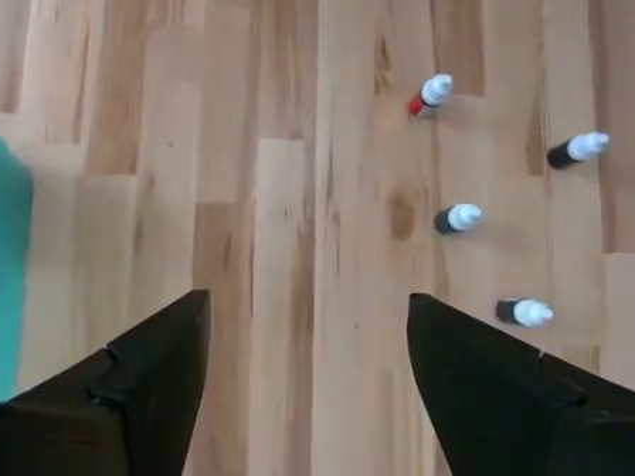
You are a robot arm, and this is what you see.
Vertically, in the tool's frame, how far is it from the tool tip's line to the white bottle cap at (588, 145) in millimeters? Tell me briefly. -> You need 8 mm up.
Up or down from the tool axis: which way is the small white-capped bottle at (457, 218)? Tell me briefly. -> Move the gripper down.
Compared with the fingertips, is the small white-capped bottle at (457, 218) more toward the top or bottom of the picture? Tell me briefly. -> The small white-capped bottle at (457, 218) is nearer the top of the picture than the fingertips.
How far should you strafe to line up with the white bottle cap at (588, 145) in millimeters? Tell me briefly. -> It's 204 mm right.
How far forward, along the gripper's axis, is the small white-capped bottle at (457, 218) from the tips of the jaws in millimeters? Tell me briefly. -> About 197 mm.
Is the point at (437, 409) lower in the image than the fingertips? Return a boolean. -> True.
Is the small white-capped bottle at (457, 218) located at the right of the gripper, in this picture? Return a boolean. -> True
